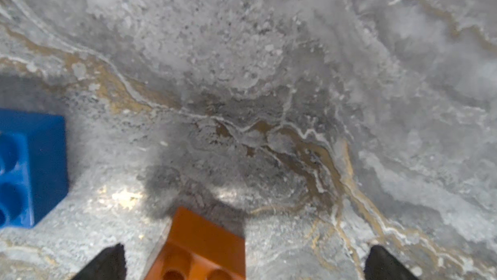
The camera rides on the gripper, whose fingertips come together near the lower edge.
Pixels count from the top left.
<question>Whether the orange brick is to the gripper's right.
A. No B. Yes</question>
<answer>A.</answer>
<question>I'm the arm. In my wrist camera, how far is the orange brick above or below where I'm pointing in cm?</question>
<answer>Down by 0.5 cm.</answer>
